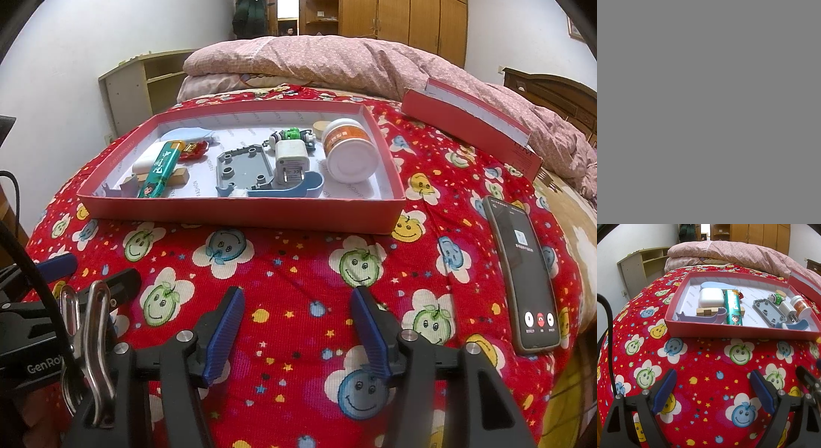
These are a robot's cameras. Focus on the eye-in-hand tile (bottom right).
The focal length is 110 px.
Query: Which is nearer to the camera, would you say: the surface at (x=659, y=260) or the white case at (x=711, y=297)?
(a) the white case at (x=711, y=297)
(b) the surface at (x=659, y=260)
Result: a
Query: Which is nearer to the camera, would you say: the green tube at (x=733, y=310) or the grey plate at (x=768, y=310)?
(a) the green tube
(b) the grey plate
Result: a
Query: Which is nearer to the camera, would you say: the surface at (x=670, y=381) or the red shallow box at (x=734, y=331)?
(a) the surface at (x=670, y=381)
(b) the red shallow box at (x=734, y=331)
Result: a
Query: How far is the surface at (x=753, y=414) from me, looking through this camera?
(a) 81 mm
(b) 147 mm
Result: a
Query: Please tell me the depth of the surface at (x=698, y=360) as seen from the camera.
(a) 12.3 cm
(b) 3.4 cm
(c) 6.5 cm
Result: a
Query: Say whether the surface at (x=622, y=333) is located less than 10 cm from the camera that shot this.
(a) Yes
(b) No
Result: b
